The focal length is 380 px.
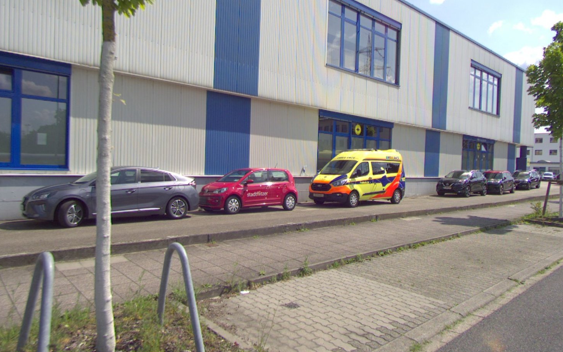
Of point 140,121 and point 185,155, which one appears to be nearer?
point 140,121

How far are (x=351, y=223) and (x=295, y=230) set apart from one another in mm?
1857

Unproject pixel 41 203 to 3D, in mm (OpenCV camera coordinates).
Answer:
(-5449, 606, 8521)

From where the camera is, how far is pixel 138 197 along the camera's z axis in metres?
9.81

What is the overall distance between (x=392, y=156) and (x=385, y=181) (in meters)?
1.34

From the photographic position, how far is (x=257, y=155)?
15197 mm

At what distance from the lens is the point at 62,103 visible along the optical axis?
10.5 metres

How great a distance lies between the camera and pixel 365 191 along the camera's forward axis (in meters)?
15.8

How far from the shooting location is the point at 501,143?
32672 mm

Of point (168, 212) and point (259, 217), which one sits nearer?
point (168, 212)

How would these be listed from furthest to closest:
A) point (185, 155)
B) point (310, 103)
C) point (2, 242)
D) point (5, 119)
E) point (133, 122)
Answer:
1. point (310, 103)
2. point (185, 155)
3. point (133, 122)
4. point (5, 119)
5. point (2, 242)

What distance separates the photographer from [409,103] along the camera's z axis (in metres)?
22.0

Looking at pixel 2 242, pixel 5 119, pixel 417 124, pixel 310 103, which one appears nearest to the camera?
pixel 2 242

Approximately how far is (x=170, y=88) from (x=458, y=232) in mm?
9507

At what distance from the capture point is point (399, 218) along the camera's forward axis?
10.6 m

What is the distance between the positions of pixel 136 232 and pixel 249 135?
7.35m

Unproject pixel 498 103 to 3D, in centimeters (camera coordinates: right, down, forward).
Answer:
(1790, -581, 3210)

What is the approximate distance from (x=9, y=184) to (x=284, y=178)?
8230mm

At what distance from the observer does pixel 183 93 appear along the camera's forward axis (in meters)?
12.9

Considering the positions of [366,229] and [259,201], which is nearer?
[366,229]

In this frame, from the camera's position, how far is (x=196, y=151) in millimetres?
13337

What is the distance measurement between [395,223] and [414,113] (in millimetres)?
14391

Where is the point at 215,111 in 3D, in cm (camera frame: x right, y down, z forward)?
(-242, -226, 1379)
